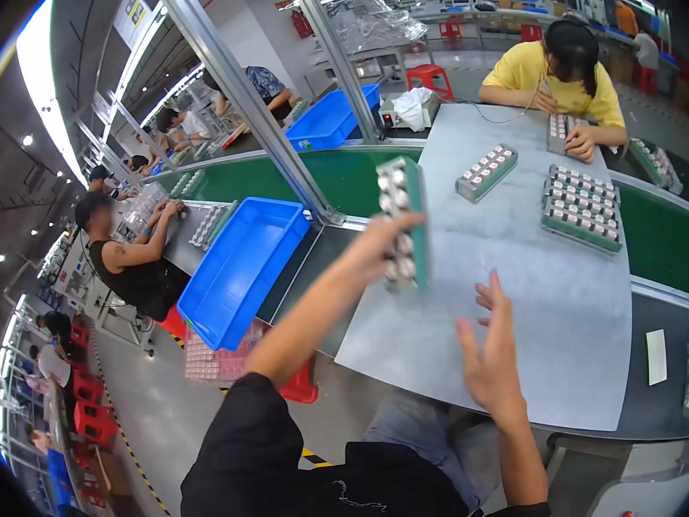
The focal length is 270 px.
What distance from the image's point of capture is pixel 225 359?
0.897m

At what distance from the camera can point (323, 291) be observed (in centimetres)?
34.8

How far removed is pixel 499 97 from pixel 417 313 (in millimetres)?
815

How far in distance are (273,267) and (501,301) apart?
0.525 m

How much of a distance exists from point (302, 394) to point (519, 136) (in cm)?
136.6

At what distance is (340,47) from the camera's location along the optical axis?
568 mm

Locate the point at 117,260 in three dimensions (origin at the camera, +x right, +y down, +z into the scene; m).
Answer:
(-1.093, 0.007, 0.920)

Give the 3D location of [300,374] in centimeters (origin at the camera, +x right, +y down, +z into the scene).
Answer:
(-20.1, 51.8, 109.6)

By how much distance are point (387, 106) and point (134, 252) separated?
1.245 m

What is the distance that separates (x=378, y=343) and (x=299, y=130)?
916 millimetres

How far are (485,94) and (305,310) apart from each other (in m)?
0.956

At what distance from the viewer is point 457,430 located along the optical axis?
547 mm

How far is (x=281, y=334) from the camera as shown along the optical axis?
1.110ft

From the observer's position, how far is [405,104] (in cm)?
74.6

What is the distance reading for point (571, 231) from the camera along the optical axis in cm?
37.9

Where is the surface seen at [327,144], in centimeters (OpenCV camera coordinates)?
(-6.6, -42.5, 92.0)

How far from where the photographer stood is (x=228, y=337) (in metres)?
0.568

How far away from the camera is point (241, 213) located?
2.754 ft
